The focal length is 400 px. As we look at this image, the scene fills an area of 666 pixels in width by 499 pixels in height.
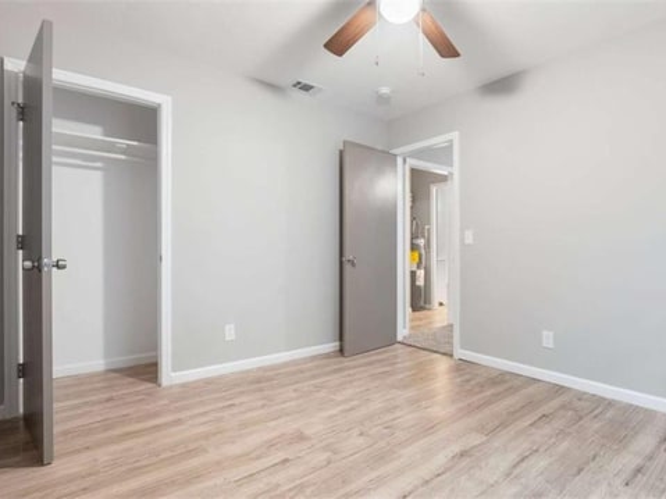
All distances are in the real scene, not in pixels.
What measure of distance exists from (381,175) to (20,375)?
10.3 feet

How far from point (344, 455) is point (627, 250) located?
7.07 ft

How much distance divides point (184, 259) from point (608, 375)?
3100mm

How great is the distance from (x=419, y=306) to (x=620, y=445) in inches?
175

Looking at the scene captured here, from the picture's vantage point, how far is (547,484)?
5.25 feet

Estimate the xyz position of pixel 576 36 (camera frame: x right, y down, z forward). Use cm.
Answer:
(160, -140, 247)

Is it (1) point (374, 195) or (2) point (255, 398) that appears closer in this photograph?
(2) point (255, 398)

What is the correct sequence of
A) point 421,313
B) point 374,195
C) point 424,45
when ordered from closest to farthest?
point 424,45, point 374,195, point 421,313

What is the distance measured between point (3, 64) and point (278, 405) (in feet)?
8.41

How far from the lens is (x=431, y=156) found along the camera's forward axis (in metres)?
4.96

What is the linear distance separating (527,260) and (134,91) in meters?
3.11

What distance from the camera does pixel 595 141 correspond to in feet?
8.44

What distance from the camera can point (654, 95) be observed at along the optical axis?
7.48 feet

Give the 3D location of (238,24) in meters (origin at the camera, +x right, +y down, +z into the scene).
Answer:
(-0.58, -1.41, 2.55)

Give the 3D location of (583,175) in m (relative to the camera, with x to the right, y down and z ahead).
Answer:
(1.77, -0.52, 2.64)

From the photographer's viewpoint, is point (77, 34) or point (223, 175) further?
point (223, 175)

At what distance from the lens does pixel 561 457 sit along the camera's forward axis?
1.80 m

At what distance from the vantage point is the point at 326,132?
3811mm

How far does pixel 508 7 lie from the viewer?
7.24ft

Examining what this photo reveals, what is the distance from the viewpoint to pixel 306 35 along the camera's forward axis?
2629 mm

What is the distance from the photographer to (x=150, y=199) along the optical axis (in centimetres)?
367

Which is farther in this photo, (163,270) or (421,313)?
(421,313)

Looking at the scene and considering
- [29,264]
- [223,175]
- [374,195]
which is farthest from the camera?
[374,195]
